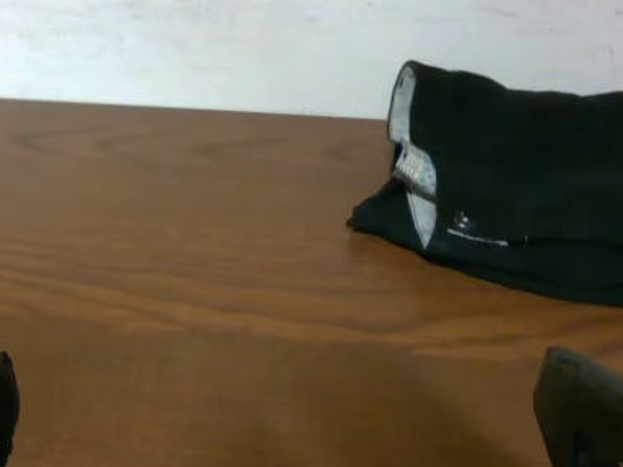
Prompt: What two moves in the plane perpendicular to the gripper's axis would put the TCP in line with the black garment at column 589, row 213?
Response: right 21.8 centimeters, then down 8.7 centimeters

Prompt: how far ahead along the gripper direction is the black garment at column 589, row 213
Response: 25.6 centimeters

